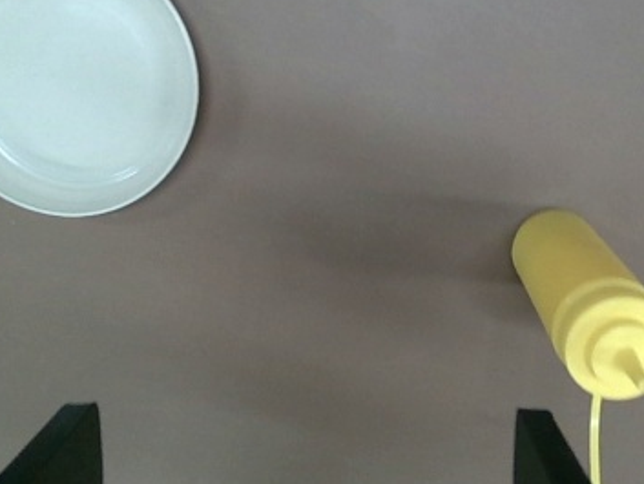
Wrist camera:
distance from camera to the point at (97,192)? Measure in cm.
about 54 cm
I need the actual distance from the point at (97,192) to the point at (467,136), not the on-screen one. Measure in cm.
about 28 cm
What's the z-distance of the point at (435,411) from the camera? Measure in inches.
about 23 in
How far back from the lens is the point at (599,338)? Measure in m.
about 0.37 m
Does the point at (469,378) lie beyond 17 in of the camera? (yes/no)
yes
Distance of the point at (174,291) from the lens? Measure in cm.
about 57 cm
